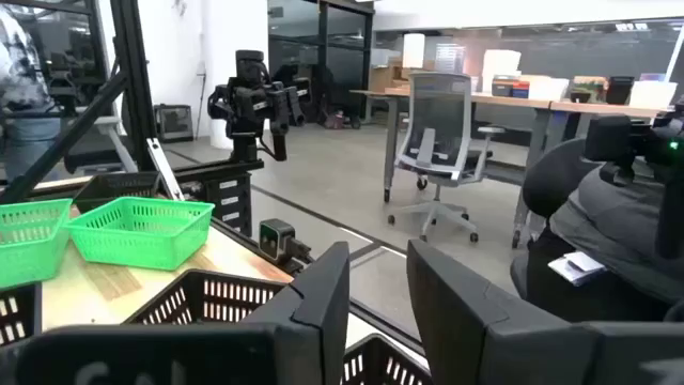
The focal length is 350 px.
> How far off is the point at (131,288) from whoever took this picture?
It's about 40.4 cm away.
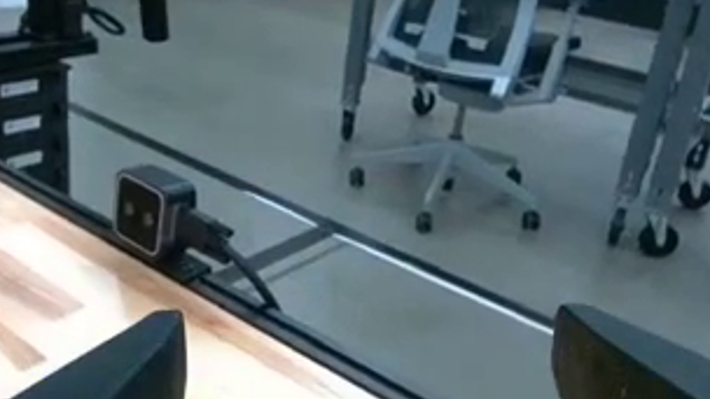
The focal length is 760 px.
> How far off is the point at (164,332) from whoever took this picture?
It's about 9.3 cm away.
